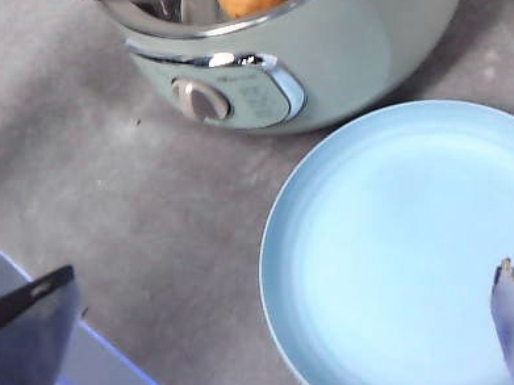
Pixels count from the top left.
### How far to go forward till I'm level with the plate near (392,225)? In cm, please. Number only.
22.4

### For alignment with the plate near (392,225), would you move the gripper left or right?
right

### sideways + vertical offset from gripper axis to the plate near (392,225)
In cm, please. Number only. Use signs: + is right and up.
[6.7, -9.9]

